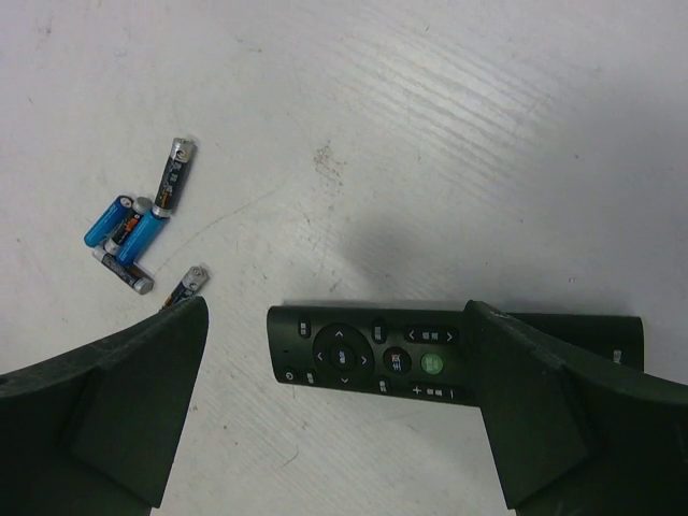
Estimate the true distance between the spot at pixel column 346, row 210 and the spot at pixel column 372, row 110. No need to be exact. Reply in plain English.
roughly 43 millimetres

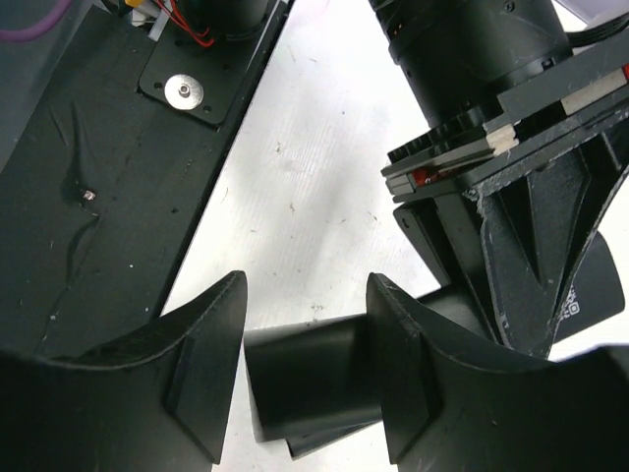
Estimate the true distance between the spot at pixel column 28, row 111 and the spot at pixel column 163, row 430. No need to be exact. Reply in plain English.
roughly 301 millimetres

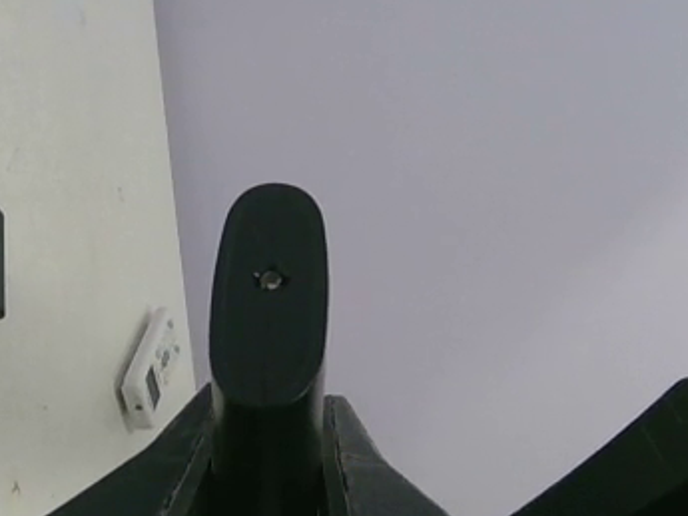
Estimate the true distance between the spot at pixel column 106, row 200 and the spot at pixel column 479, row 168. No need to be exact. Reply in plain English.
roughly 421 millimetres

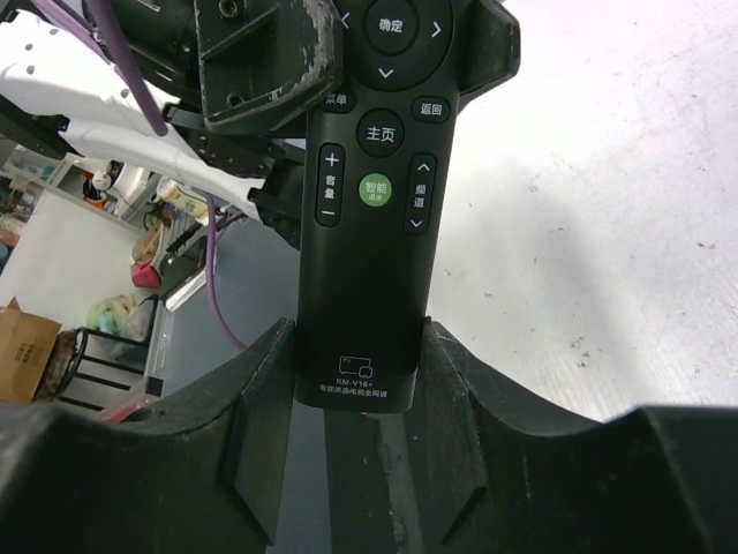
Estimate the true distance between the spot at pixel column 450, row 38 and the spot at pixel column 299, row 54. No need to be exact. Reply in plain English.
roughly 40 millimetres

